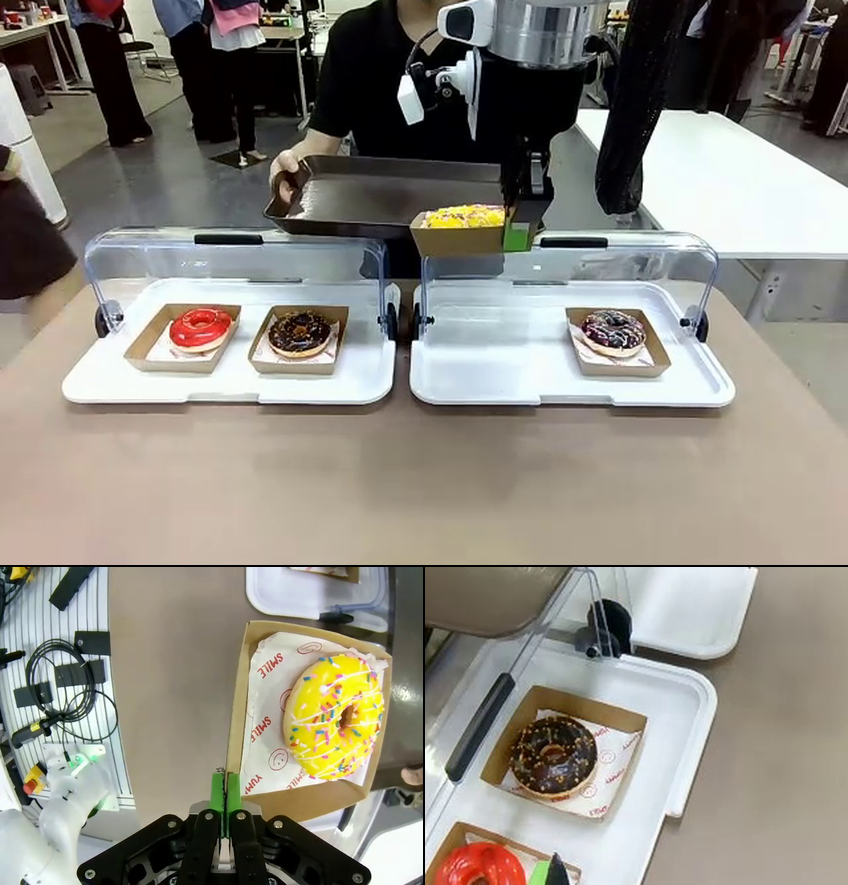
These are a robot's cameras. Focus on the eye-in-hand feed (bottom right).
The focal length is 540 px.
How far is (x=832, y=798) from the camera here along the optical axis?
0.553m

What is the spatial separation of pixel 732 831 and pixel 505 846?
0.225 m

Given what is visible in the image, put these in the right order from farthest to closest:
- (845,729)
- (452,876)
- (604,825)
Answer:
(845,729)
(604,825)
(452,876)

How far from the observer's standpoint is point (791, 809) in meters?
0.550

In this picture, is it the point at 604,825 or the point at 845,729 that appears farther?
the point at 845,729

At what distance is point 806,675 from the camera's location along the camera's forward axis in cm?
64.4

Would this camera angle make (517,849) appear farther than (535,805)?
No

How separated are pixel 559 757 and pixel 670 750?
0.118 meters

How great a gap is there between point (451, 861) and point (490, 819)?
0.070 metres

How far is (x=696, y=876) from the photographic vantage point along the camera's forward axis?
0.515 metres

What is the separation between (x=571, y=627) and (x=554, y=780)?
223mm

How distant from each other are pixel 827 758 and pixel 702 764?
14.0 centimetres

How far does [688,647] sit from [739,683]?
2.95 inches

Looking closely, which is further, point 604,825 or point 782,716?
point 782,716

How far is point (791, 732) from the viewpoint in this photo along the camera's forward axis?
60.1cm

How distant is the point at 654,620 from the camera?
69.2 centimetres

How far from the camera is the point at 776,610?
0.706 metres

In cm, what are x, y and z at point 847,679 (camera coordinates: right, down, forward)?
(26.1, -5.7, 64.0)

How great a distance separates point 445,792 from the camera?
573mm

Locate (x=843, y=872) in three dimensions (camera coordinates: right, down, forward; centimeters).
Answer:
(20.5, 14.9, 50.8)

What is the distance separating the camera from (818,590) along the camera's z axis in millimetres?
729

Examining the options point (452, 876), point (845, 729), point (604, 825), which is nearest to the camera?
point (452, 876)

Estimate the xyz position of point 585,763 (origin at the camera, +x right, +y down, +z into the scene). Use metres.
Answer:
(-0.052, 0.038, 0.559)
